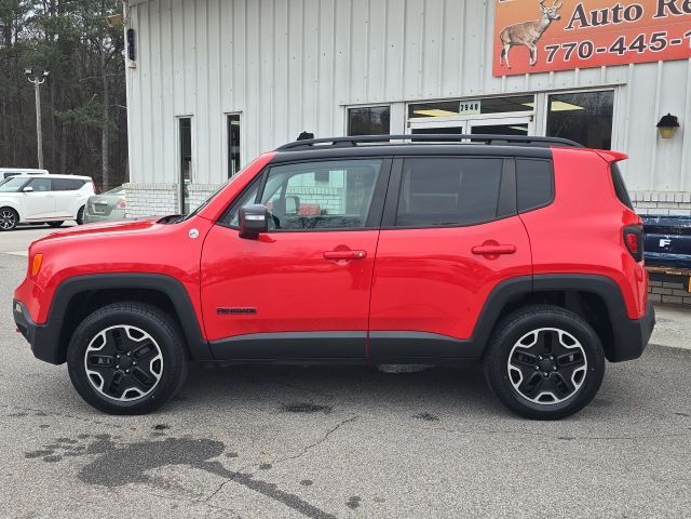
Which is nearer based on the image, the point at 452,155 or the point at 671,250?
the point at 452,155

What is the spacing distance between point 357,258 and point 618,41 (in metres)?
5.89

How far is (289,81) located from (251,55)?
1.02 m

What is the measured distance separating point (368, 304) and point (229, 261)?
91 cm

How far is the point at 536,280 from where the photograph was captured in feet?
12.7

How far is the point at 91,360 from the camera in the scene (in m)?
4.02

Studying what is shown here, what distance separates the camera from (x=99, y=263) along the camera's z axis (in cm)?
395

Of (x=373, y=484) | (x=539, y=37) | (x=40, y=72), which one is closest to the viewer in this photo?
(x=373, y=484)

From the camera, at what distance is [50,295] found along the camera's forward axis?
13.1 ft

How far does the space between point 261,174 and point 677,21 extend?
602cm

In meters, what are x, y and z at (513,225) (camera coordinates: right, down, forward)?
(1.04, -0.21, 3.93)

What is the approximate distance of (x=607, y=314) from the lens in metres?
3.94

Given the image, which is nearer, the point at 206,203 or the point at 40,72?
the point at 206,203

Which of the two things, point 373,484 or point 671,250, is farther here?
point 671,250

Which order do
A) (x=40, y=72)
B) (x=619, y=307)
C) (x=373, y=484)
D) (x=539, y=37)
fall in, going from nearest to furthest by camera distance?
1. (x=373, y=484)
2. (x=619, y=307)
3. (x=539, y=37)
4. (x=40, y=72)

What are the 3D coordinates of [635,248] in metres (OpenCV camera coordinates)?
(1.79, -0.07, 3.91)

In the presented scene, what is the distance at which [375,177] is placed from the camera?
4.07 meters

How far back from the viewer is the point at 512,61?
344 inches

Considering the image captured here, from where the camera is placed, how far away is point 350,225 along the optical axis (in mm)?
3998

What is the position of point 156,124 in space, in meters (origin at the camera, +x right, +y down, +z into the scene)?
(-3.84, -2.72, 12.80)

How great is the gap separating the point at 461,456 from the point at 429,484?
0.40m

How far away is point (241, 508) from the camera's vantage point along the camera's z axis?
2898 millimetres

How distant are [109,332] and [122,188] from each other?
37.1 ft
